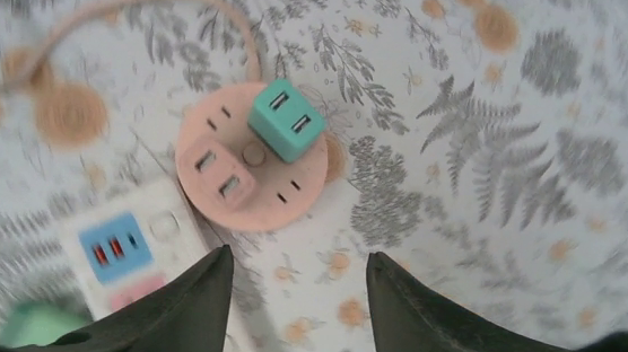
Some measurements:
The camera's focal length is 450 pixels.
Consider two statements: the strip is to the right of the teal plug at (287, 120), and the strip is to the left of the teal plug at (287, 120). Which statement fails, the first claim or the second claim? the first claim
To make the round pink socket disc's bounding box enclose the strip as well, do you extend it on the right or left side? left
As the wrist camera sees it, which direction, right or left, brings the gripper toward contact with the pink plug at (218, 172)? left
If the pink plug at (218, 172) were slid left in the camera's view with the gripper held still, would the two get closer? no
